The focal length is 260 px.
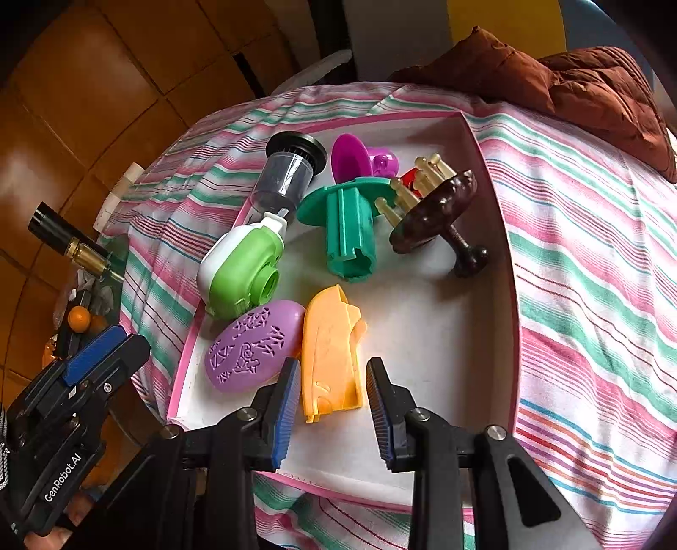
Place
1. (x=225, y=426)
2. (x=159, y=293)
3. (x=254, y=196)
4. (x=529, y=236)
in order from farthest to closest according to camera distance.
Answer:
(x=159, y=293), (x=254, y=196), (x=529, y=236), (x=225, y=426)

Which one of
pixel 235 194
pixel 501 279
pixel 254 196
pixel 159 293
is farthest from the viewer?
pixel 235 194

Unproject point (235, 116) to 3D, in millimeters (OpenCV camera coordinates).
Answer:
(-233, -427, 482)

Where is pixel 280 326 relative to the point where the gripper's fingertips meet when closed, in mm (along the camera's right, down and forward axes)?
(-29, -20, 10)

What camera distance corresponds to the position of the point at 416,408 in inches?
3.17

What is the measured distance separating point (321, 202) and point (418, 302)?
0.300 ft

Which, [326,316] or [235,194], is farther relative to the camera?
[235,194]

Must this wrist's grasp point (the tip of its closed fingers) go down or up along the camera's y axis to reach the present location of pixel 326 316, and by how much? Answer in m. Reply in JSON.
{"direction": "up", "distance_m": 0.026}

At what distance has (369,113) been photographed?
26.5 centimetres

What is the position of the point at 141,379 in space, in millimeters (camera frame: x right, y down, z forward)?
(-200, 88, 208)

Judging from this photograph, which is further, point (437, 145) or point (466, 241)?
point (437, 145)

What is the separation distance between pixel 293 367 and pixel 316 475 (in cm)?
6.7

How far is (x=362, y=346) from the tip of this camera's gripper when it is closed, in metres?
0.025

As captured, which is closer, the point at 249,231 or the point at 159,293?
the point at 249,231

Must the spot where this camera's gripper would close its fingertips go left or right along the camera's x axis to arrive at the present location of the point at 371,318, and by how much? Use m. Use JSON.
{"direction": "right", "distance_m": 0.022}

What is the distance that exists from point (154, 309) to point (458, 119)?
1.205ft

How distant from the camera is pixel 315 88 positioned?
1.286ft

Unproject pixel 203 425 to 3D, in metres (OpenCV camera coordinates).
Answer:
(-0.090, 0.091, 0.148)

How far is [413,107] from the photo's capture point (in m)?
0.258

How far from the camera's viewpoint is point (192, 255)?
25.6 centimetres

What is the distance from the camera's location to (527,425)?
0.309 feet

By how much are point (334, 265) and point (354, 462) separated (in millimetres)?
114

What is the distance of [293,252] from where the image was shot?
0.644 ft

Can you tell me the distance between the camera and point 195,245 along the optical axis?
10.31 inches

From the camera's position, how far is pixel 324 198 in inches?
6.51

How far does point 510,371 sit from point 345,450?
93 millimetres

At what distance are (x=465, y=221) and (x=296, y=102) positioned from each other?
0.394 metres
